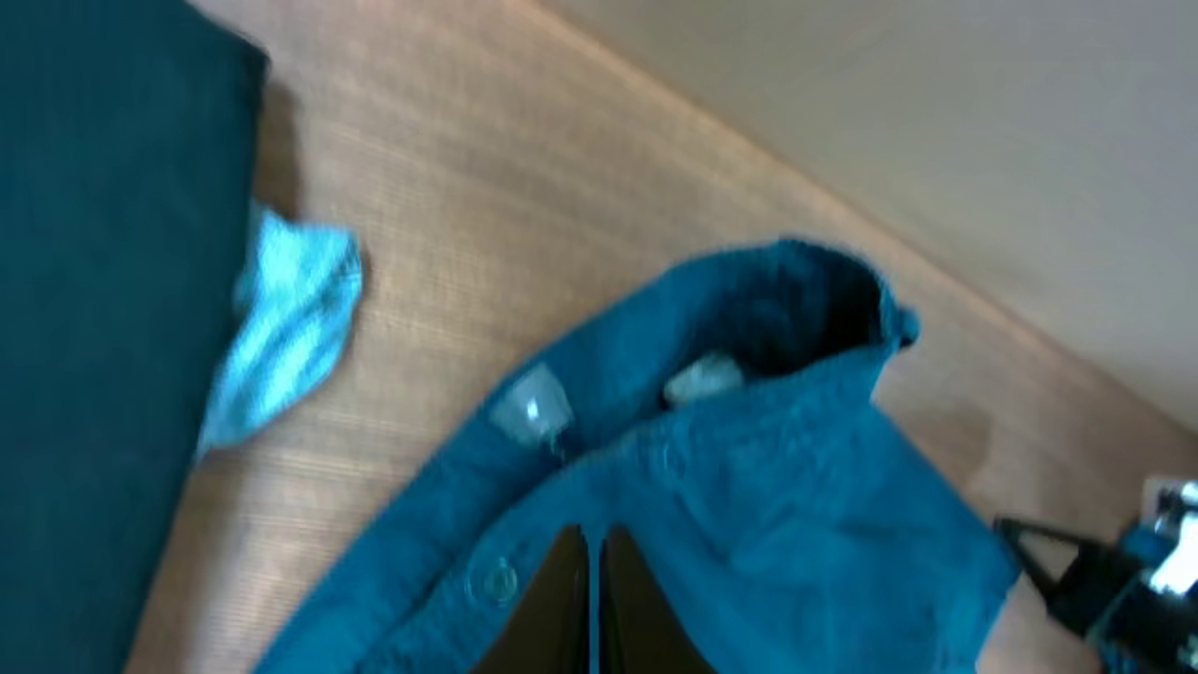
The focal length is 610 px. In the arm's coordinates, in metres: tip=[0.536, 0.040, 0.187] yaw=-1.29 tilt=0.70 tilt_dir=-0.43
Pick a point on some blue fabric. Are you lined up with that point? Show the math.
Blue fabric: at (296, 293)
Spot straight below the gripper: (380, 435)
Offset right in the image ≈ -0.037 m
Offset up in the image ≈ 0.055 m
Image right, in the arm's axes = (cos(yaw), sin(yaw)) = (cos(-1.29), sin(-1.29)) = (0.277, -0.961)
Image up, in the arm's axes = (-sin(yaw), cos(yaw)) = (0.961, 0.277)
Move = offset right × image right + offset up × image up = -0.037 × (0.277, -0.961) + 0.055 × (0.961, 0.277) = (0.043, 0.051) m
New position = tip + move = (0.536, 0.040) + (0.043, 0.051) = (0.579, 0.091) m
Distance to move = √(0.043² + 0.051²) = 0.067 m
Lined up (within 0.02 m)? 0.067 ≥ 0.02, so no
